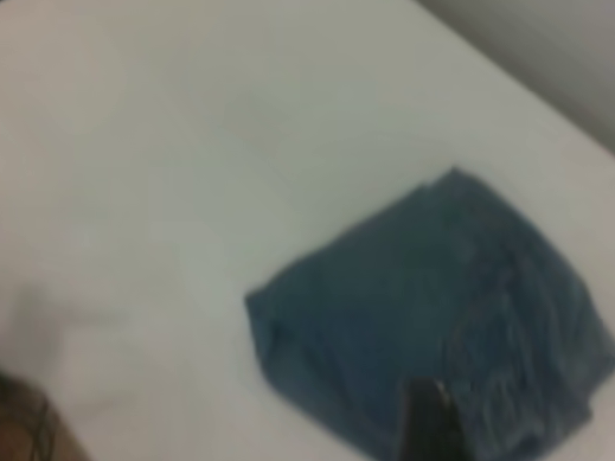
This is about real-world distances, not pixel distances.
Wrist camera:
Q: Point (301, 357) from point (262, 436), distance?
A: 74 millimeters.
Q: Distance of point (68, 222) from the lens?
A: 700 millimeters.
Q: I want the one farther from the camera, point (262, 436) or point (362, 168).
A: Point (362, 168).
